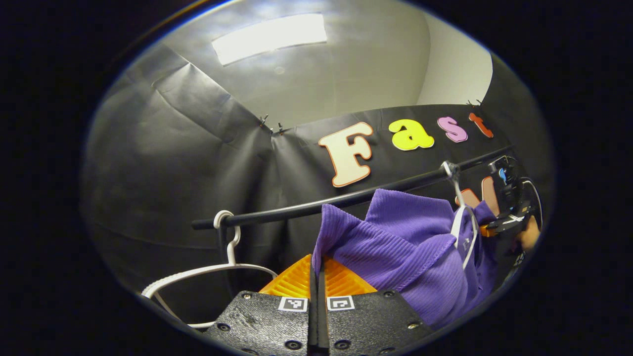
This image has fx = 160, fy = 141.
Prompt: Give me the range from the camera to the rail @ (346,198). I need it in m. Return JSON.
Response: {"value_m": 0.174}

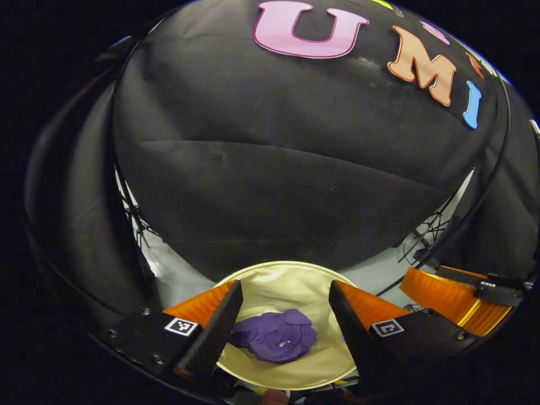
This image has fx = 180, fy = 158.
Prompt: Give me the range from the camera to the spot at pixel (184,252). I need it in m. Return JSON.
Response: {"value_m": 0.618}

